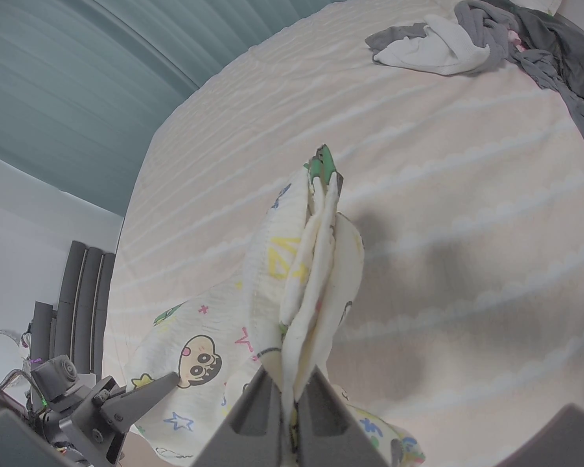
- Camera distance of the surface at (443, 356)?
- About 0.138 m.
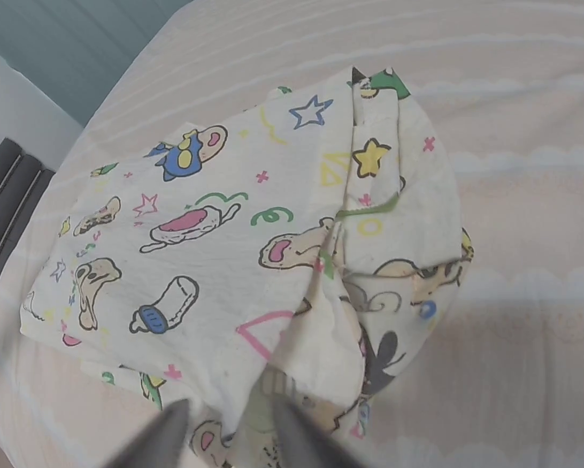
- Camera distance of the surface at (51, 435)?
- About 0.134 m.
